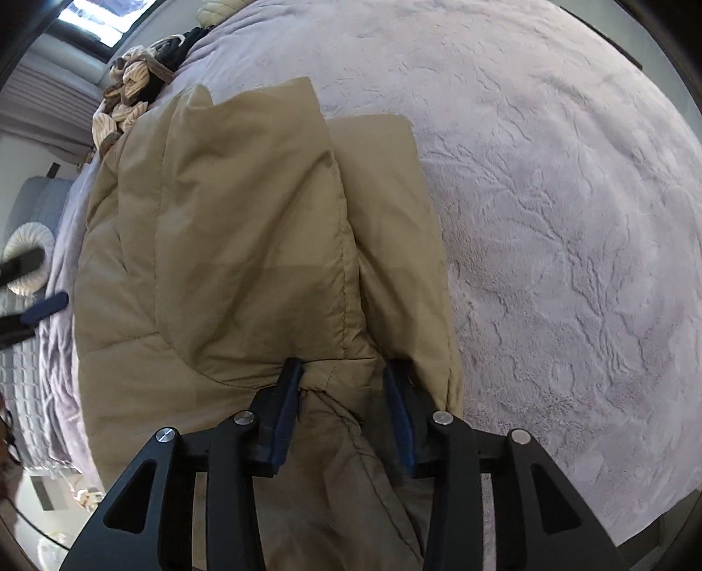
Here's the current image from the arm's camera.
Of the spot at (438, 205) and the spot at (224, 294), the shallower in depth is the spot at (224, 294).
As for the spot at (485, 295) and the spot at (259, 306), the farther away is the spot at (485, 295).
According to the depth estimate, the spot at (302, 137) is 99 mm from the camera.
